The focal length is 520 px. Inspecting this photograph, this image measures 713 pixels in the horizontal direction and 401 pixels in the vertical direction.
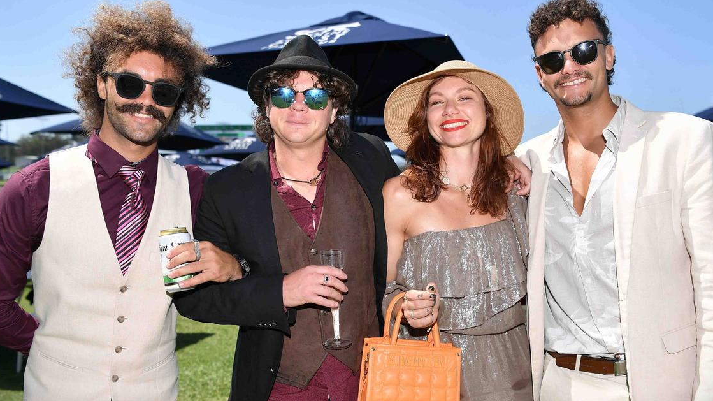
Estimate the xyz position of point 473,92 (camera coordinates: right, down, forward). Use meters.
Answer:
(0.64, -0.59, 2.81)

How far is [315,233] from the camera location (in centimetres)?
258

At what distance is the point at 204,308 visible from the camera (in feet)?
8.05

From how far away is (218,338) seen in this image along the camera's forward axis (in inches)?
288

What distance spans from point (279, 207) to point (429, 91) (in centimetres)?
108

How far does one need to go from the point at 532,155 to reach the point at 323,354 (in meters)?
1.53

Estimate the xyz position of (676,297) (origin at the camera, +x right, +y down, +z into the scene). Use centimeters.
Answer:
(139, 42, 221)

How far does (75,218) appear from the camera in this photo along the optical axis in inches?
89.0

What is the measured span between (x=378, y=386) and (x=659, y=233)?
1.38m

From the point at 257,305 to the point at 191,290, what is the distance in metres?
0.30

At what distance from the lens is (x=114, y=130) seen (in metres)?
2.51

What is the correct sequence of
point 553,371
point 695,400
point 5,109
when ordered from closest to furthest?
point 695,400
point 553,371
point 5,109

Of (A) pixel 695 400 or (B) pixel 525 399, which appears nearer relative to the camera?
(A) pixel 695 400

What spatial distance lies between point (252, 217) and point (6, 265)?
1060 mm

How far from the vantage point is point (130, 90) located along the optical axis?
2.46 meters

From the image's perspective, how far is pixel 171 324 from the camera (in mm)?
2452

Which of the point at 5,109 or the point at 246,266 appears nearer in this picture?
the point at 246,266

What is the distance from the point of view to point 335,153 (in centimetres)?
289

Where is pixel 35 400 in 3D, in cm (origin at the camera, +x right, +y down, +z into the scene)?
(-137, 85, 223)

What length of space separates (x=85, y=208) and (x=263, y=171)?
822 millimetres

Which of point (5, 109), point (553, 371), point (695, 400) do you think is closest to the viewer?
point (695, 400)

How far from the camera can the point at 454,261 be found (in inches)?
98.8

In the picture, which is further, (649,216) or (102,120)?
(102,120)
